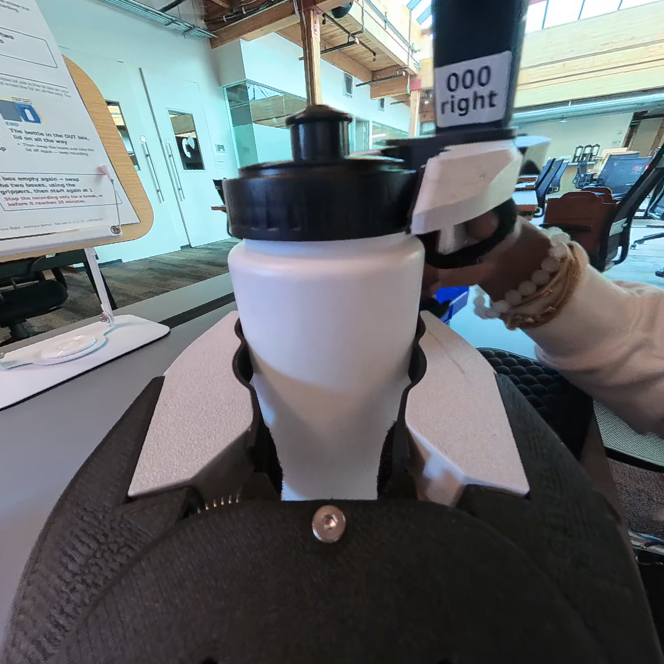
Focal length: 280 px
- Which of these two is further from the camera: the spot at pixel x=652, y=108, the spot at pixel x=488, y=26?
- the spot at pixel x=652, y=108
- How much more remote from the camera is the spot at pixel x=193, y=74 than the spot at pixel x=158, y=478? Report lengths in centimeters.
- 428 cm
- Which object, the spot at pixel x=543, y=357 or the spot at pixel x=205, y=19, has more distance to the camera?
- the spot at pixel x=205, y=19
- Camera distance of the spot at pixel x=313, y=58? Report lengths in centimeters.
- 385 cm
